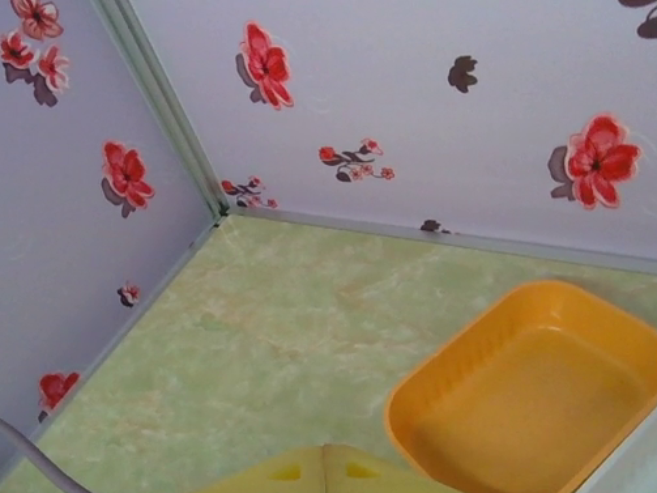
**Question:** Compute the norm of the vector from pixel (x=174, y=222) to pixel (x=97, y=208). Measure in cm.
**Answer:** 14.9 centimetres

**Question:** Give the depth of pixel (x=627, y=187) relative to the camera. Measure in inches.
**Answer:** 22.2 inches

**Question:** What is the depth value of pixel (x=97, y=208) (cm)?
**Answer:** 74.4 centimetres

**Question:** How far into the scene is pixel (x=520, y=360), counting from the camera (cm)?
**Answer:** 53.2 centimetres

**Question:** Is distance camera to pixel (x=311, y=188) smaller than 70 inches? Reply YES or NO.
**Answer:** YES

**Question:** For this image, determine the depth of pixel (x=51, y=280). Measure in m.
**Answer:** 0.699 metres

